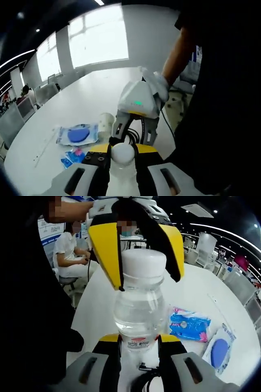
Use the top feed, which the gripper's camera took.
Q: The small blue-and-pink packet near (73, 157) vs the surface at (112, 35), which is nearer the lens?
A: The small blue-and-pink packet near (73, 157)
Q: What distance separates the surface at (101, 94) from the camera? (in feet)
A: 2.2 ft
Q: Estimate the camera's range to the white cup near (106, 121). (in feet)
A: 1.1 ft
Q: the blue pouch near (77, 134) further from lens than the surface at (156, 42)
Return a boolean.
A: False
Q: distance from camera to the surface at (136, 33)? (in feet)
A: 4.8 ft
